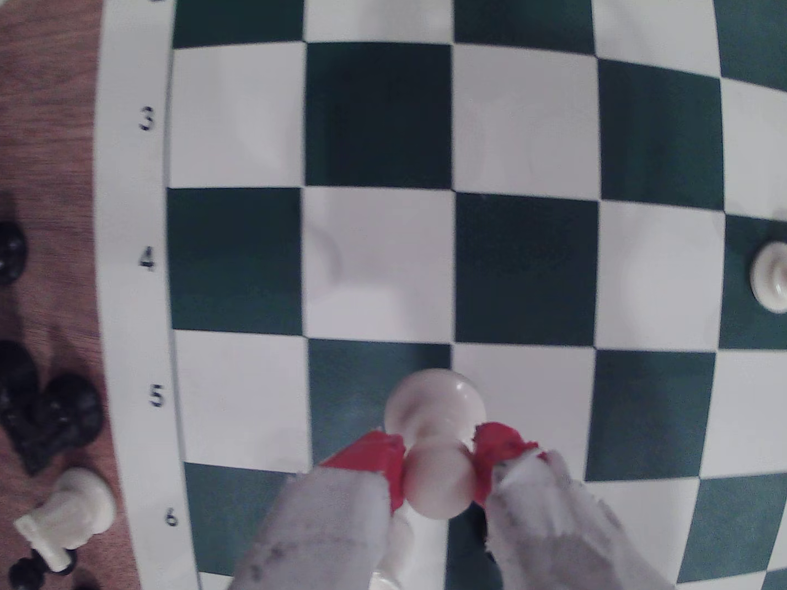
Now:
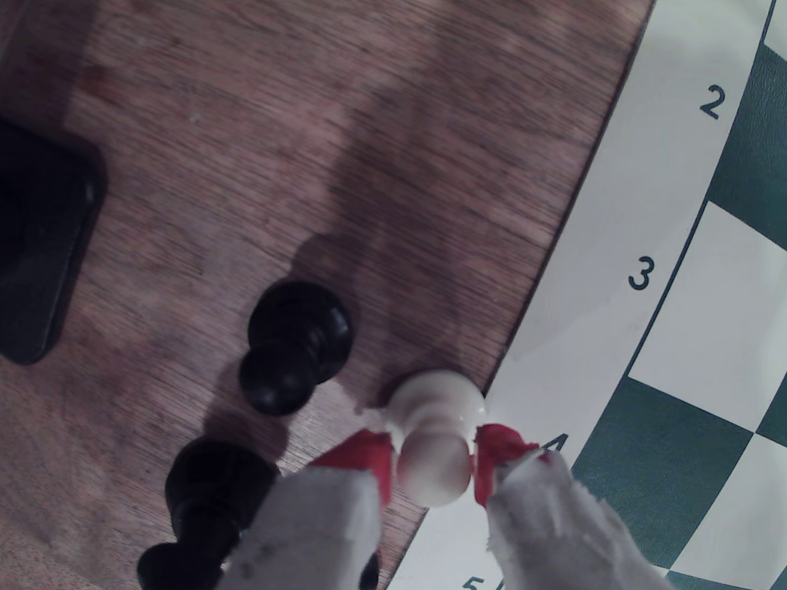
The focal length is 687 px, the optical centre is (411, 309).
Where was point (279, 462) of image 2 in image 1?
[21, 339]
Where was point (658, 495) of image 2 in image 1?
[246, 266]
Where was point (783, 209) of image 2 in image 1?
[242, 19]
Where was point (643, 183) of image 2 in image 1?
[132, 67]
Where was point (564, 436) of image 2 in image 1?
[150, 246]
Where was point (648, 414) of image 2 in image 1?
[200, 205]
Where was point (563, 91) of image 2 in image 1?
[77, 49]
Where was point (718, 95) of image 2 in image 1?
out of view
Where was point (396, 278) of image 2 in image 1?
[32, 196]
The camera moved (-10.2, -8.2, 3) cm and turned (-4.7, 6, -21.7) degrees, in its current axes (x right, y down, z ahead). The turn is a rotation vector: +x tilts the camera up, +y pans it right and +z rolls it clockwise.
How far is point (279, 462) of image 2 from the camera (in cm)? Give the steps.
In image 1: (21, 339)
Lens distortion: too large to triangulate
Estimated depth ≈ 13.0 cm
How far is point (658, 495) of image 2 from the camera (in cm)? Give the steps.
In image 1: (246, 266)
Lens distortion: too large to triangulate
Estimated depth ≈ 13.2 cm
